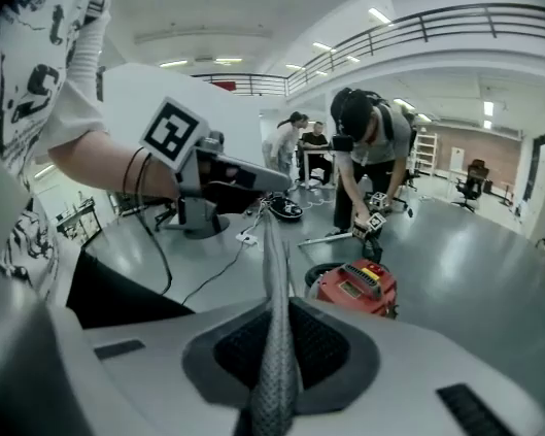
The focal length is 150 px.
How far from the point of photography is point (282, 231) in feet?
5.323

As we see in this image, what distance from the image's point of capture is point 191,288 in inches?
39.69

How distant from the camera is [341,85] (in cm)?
316.6

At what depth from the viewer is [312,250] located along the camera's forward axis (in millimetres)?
1275

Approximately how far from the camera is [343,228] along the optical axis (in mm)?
1254

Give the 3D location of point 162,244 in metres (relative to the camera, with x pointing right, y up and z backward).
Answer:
(-1.276, -0.302, -1.589)

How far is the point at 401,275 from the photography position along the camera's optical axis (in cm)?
86.4

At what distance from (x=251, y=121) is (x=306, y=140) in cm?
222.6

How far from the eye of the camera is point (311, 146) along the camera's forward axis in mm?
2621

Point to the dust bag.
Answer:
(275, 300)

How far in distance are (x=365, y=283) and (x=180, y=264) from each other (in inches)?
56.02

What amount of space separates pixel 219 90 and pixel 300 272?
4612 mm

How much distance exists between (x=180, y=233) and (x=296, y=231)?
4.586 ft

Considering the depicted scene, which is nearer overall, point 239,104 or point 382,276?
point 382,276

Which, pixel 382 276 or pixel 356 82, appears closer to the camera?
pixel 382 276

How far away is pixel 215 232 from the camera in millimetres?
1735

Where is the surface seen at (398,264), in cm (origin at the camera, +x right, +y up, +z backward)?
(97.6, -36.4, -96.3)

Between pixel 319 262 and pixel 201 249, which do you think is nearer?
pixel 319 262
